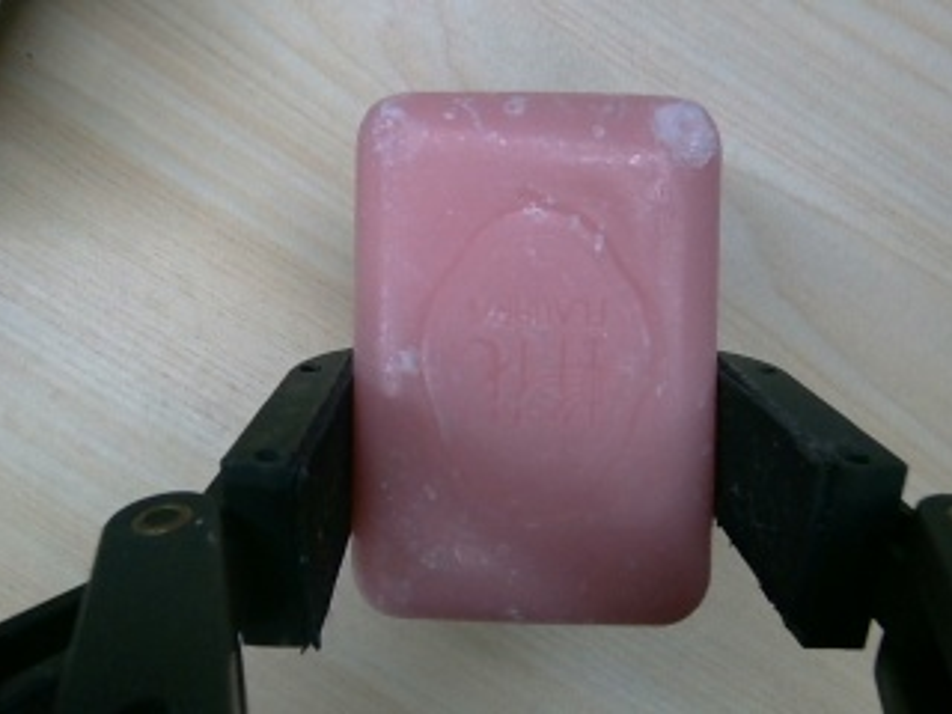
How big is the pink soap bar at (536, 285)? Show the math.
Real span ≈ 7.0 cm
Endpoints: (531, 621), (539, 98)
Apparent span = √((539 − 531)² + (621 − 98)²) = 523 px
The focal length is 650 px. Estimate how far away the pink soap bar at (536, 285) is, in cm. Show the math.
Depth = focal length × real span ÷ apparent span = 650 × 7.0 ÷ 523 = 8.7 cm
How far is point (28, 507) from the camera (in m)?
0.157
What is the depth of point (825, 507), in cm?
7.0
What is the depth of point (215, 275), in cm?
15.3
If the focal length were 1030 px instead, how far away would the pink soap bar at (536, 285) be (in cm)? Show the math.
Depth = focal length × real span ÷ apparent span = 1030 × 7.0 ÷ 523 = 13.8 cm
